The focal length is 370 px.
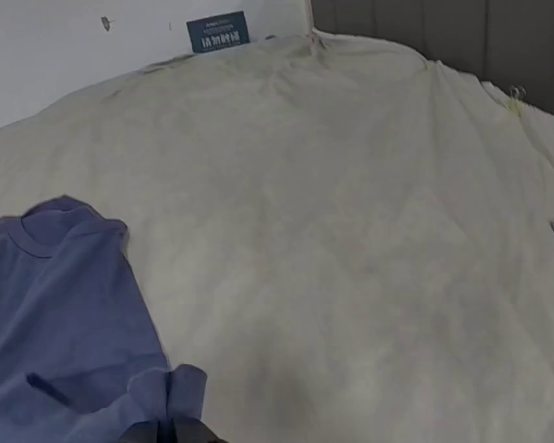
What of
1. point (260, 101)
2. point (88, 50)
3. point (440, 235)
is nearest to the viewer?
point (440, 235)

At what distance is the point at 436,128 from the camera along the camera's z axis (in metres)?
0.442

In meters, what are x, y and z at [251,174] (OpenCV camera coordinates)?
(-0.027, -0.051, 0.399)

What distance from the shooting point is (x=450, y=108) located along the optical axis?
1.570ft

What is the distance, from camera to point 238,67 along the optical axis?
30.43 inches

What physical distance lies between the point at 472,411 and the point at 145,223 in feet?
1.040

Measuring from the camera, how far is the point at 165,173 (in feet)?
1.382

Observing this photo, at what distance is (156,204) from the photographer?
0.371m

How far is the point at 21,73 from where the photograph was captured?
0.827m

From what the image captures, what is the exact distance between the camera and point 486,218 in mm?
317

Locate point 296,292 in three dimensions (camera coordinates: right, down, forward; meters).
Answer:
(0.015, 0.052, 0.271)

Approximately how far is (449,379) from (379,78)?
0.518m

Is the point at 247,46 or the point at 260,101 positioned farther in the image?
the point at 247,46

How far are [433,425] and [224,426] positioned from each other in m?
0.125

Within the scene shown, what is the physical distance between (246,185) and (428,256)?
0.627ft

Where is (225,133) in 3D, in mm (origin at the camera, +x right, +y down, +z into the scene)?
(-65, -119, 488)

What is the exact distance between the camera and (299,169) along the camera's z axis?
39.8 cm

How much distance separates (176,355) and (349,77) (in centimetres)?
54.9

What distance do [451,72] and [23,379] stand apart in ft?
2.254

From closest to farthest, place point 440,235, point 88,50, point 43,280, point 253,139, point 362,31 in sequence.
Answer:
point 43,280
point 440,235
point 253,139
point 362,31
point 88,50

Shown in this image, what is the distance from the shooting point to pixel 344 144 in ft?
1.419

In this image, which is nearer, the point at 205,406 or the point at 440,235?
the point at 205,406

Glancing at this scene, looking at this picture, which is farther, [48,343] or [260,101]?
[260,101]
